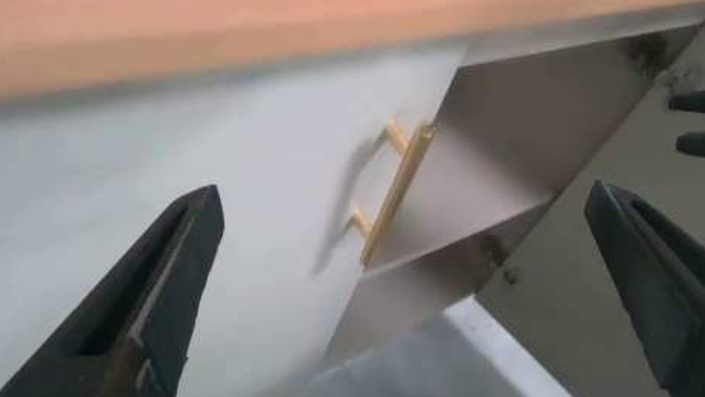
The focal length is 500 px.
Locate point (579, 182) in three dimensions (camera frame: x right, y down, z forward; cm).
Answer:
(31.6, -2.2, 68.0)

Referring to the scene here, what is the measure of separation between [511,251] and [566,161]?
19.1 centimetres

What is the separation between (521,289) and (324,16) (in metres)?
0.724

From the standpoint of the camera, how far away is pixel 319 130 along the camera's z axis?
0.287 meters

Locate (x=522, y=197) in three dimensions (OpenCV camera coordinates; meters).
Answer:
(0.255, -0.001, 0.735)

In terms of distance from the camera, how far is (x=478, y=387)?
0.930 metres

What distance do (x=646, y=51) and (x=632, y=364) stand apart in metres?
0.461

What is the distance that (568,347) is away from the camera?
801 mm

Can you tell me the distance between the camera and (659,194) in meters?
0.595

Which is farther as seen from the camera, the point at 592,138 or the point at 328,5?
the point at 592,138

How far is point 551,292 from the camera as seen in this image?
2.551 ft

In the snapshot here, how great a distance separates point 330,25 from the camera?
0.667 feet

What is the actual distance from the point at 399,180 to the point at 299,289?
15.5cm

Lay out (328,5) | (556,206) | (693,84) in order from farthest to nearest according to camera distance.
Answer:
(556,206), (693,84), (328,5)

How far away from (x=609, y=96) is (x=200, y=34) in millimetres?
580

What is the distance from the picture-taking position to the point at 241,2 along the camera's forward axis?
0.190 m

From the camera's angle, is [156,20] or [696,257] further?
[156,20]

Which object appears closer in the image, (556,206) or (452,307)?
(556,206)

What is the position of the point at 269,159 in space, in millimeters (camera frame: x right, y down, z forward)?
(-47, -22, 285)

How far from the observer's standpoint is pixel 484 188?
721 mm

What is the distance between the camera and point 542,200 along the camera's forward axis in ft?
2.378

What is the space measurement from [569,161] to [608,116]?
0.270 ft

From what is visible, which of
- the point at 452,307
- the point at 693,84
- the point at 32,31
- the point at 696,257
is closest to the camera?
the point at 696,257
